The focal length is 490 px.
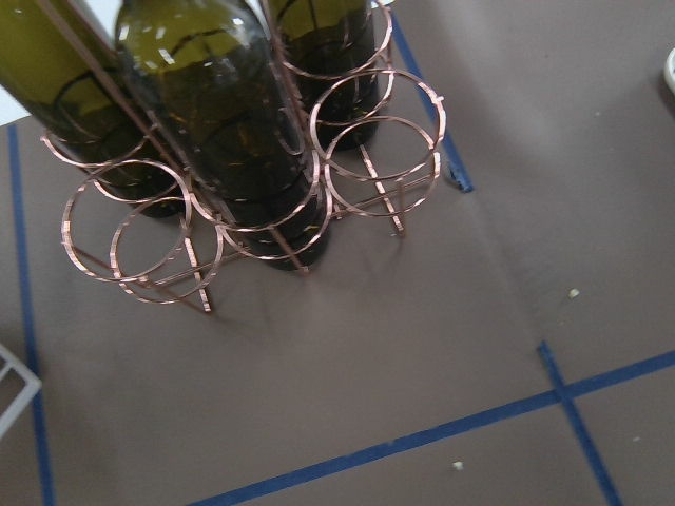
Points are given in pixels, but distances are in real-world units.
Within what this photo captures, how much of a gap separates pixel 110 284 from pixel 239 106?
251 mm

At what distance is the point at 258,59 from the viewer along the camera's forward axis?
0.810 ft

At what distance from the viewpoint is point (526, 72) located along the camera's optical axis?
453 mm

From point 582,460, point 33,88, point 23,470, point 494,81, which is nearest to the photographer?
point 33,88

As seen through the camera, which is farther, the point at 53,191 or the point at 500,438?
the point at 53,191

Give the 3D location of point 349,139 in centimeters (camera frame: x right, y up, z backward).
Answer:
(1.0, 10.4, -43.7)

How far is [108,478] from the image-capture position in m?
0.377

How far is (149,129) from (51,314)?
0.644 ft

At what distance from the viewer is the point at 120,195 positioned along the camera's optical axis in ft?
1.356

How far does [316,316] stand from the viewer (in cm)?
40.0

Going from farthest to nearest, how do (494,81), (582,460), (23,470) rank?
1. (494,81)
2. (23,470)
3. (582,460)

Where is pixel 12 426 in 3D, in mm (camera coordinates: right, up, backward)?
(-266, -139, -399)

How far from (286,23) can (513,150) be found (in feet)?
0.719

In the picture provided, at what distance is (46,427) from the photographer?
15.55 inches

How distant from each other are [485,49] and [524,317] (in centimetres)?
26.0

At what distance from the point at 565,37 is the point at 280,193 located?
0.331 m

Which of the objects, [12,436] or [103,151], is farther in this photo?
[12,436]

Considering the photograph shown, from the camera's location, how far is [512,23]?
18.61 inches

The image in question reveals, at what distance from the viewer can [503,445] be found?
0.354 m

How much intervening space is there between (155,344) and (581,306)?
1.124 feet

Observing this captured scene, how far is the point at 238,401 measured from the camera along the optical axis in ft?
1.262

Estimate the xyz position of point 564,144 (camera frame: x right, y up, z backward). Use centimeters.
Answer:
(19.7, 9.6, -42.5)

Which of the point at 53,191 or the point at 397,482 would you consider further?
the point at 53,191
